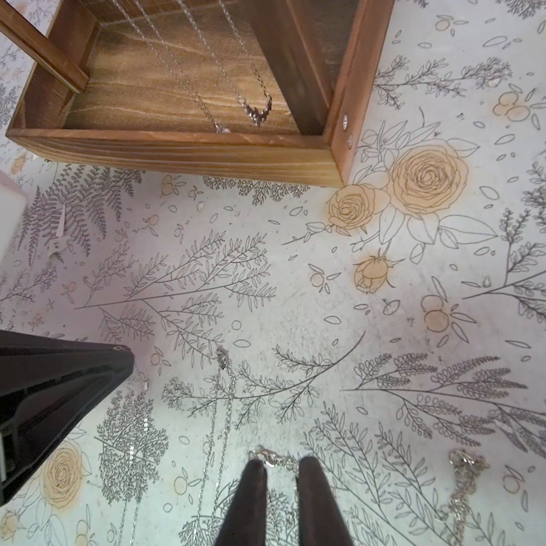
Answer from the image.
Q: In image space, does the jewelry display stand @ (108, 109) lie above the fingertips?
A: Yes.
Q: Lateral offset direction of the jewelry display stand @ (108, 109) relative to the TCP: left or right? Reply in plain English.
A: My answer: left.
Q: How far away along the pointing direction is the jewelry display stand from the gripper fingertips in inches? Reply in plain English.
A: Estimated 10.3 in.
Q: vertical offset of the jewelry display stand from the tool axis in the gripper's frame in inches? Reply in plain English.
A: Looks like 3.7 in up.
